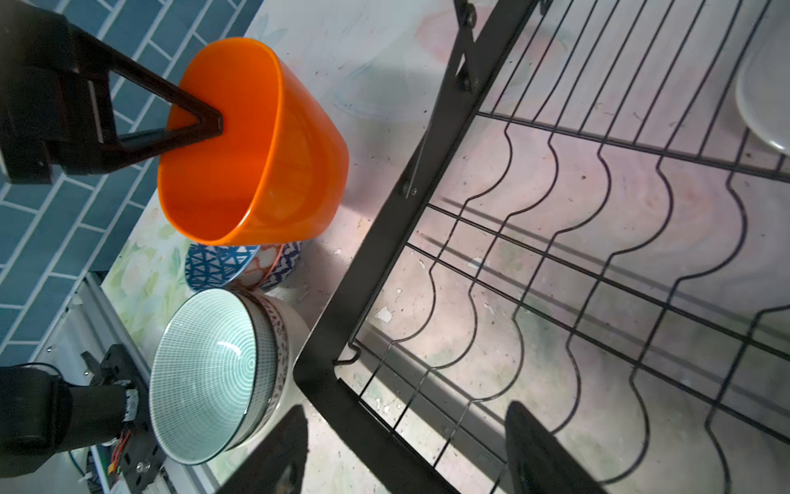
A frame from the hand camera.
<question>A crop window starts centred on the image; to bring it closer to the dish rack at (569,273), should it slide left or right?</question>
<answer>Right.</answer>
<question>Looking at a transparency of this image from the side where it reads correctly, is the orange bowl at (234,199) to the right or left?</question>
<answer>Left.</answer>
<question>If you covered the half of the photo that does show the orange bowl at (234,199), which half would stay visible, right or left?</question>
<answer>Right.</answer>
